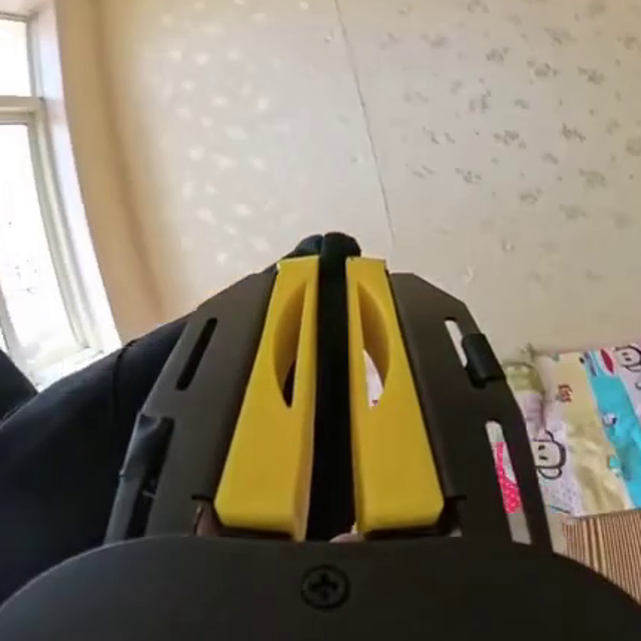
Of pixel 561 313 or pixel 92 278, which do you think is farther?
pixel 92 278

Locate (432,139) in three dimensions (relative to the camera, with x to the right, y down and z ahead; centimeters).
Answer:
(42.1, -67.1, 142.7)

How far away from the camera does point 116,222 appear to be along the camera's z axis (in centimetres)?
205.5

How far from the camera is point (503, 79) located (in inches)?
49.16

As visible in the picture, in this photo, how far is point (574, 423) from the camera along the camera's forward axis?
1098 mm

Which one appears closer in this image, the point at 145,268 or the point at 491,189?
the point at 491,189

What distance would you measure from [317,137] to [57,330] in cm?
162.1

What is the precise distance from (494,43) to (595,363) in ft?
4.010

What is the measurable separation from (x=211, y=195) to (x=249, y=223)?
24.6 centimetres

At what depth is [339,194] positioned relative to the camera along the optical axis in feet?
5.388

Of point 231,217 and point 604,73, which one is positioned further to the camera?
point 231,217

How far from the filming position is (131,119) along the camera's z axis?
1949 millimetres

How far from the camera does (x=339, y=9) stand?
137.1 centimetres

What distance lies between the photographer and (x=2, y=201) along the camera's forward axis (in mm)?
1693

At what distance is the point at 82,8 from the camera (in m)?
1.754

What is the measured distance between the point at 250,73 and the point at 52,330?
5.254ft

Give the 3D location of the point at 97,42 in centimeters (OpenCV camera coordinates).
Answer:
(-133.2, -158.2, 188.4)

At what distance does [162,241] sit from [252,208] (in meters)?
0.597

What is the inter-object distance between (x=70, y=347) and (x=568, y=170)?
2.422m

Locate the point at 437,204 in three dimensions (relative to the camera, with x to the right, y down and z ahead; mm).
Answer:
(449, -434, 1503)

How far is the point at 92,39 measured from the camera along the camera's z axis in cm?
185.7
